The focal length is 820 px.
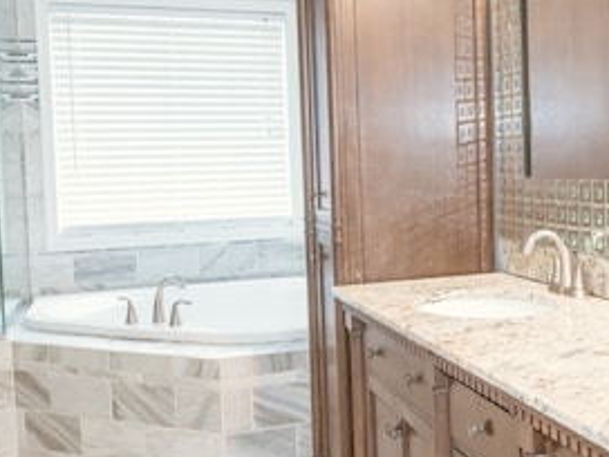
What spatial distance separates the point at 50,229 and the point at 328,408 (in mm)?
2020

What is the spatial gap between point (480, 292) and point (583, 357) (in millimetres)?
826

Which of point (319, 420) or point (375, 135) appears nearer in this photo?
point (375, 135)

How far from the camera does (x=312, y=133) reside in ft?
8.90

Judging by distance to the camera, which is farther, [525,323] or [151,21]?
[151,21]

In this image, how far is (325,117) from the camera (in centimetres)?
253

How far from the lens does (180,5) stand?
4192mm

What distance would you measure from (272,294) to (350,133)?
190 centimetres

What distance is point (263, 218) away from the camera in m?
4.38

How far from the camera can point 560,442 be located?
1142mm

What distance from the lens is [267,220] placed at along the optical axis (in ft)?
14.4

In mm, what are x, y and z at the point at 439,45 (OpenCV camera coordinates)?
(409, -551, 2420)

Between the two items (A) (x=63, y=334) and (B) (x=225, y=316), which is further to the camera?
(B) (x=225, y=316)

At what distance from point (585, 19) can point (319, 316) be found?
1.29m

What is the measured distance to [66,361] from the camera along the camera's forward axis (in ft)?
10.7

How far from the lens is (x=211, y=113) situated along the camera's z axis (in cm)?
431

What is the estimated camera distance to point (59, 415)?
330 centimetres

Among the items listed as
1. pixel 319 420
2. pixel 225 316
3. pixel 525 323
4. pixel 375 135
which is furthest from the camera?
pixel 225 316

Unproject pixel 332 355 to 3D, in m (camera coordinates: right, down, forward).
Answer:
(0.10, 0.40, 2.61)

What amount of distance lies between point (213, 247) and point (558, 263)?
251cm

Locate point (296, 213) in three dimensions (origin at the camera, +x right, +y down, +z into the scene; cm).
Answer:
(-3, -8, 439)

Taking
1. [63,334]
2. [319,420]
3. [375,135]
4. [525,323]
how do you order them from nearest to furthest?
1. [525,323]
2. [375,135]
3. [319,420]
4. [63,334]

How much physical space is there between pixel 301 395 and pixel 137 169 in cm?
177
